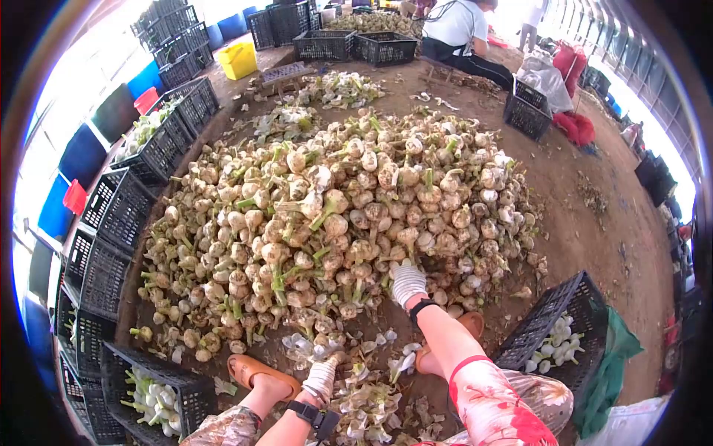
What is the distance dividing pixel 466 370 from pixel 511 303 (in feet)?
1.96

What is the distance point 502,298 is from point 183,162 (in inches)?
59.17

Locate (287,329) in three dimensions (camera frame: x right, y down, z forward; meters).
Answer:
(-0.227, 0.286, 0.632)

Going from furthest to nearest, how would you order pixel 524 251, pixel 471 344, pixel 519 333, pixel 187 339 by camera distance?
pixel 524 251 → pixel 519 333 → pixel 187 339 → pixel 471 344

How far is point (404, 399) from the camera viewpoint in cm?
56.0

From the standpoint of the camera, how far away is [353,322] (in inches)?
25.60

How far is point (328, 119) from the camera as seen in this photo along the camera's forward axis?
1.10 m

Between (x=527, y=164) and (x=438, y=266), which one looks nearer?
(x=438, y=266)

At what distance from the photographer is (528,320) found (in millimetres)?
626

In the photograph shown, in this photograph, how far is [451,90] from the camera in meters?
1.32

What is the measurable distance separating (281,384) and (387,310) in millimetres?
393

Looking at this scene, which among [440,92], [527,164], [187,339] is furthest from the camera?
[440,92]

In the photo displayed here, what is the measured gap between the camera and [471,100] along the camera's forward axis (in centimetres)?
128.4

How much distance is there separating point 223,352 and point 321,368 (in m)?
0.45

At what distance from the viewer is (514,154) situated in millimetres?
1095

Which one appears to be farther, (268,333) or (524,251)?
(524,251)

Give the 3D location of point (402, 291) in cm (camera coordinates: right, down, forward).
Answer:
(9.7, 13.2, 52.5)

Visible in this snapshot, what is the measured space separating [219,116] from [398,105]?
107.0cm

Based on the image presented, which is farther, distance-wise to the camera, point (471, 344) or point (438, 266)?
point (438, 266)

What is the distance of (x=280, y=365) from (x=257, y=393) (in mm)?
138

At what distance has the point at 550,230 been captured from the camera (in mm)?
856

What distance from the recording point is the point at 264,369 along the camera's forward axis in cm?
53.6

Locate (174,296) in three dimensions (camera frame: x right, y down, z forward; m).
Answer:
(-0.725, 0.232, 0.637)
